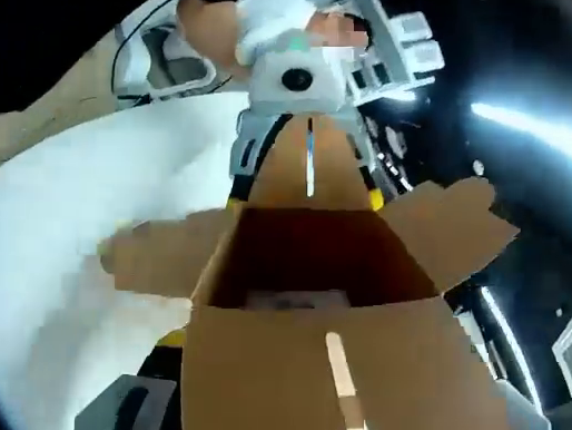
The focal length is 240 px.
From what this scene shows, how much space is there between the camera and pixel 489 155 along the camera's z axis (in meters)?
2.060

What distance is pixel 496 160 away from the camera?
193.8 centimetres

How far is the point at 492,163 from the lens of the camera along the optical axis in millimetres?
2041

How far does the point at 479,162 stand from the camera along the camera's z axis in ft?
7.574

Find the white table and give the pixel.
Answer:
(43,253)

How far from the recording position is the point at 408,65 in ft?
5.331

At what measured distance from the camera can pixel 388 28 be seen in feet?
4.943

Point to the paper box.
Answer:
(322,276)
